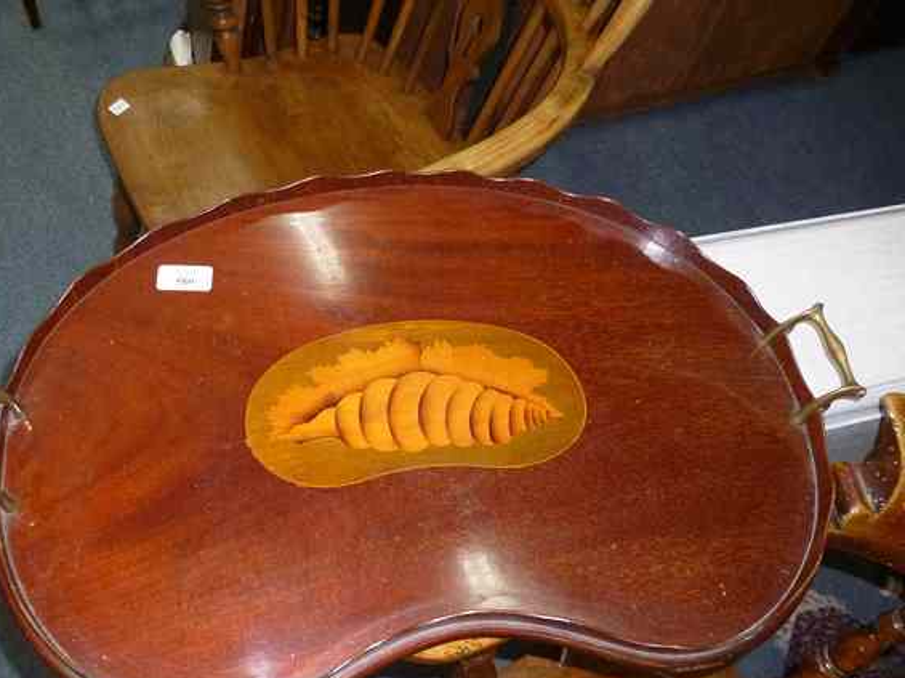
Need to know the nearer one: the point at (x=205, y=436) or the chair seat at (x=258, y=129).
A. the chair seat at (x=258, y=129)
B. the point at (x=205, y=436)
B
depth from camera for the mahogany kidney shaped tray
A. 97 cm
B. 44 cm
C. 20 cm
A
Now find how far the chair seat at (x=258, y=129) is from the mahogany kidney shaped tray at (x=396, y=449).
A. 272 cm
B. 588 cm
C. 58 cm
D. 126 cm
C
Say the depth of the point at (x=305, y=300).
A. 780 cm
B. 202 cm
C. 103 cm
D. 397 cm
C
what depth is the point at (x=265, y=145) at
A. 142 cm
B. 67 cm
A
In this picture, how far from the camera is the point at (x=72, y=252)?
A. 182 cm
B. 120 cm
A
